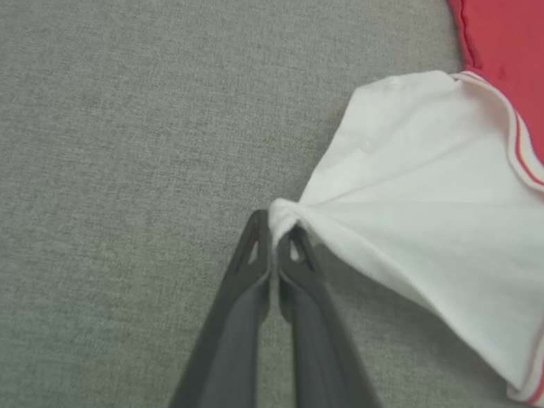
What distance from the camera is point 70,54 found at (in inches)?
6.09

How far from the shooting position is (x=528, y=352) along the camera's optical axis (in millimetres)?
126

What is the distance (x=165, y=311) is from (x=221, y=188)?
50 mm

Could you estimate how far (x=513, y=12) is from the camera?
8.97 inches

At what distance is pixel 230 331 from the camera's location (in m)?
0.066

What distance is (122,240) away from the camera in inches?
4.86

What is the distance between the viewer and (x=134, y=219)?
12.7 cm

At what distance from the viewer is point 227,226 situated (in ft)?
0.430

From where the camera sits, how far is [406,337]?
0.126m

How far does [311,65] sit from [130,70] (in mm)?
88

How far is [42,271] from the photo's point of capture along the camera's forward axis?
0.379 ft

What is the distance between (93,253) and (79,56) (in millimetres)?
98

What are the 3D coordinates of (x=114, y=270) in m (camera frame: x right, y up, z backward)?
(-0.056, -0.023, -0.119)

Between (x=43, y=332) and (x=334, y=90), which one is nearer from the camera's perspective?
(x=43, y=332)

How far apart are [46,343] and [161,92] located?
10.9 centimetres

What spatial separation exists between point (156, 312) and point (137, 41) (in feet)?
0.426

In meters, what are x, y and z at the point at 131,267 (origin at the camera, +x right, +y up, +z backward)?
(-0.050, -0.023, -0.121)

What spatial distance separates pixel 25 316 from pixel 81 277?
0.069 ft

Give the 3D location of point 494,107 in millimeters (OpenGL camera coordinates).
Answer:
(111, 48, -171)

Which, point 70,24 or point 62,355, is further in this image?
point 70,24

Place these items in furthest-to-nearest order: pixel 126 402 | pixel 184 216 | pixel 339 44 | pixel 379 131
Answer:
pixel 339 44 → pixel 379 131 → pixel 184 216 → pixel 126 402

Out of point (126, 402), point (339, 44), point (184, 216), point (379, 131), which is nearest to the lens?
point (126, 402)

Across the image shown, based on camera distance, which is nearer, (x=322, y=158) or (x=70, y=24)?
(x=322, y=158)
